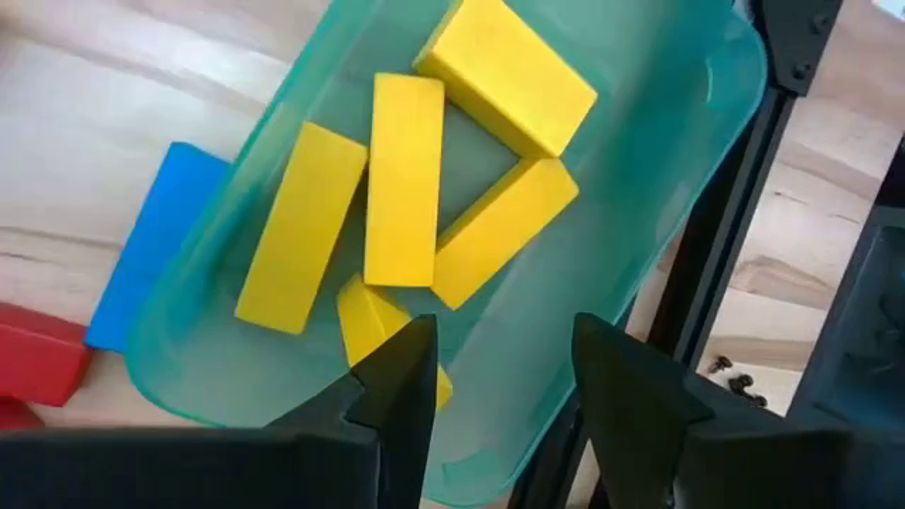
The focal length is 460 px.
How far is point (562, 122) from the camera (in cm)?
16.8
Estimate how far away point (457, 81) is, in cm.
15.8
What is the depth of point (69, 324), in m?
0.160
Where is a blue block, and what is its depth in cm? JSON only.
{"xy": [193, 170], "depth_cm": 15.0}
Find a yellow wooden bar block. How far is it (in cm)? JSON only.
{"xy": [406, 129], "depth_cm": 15.9}
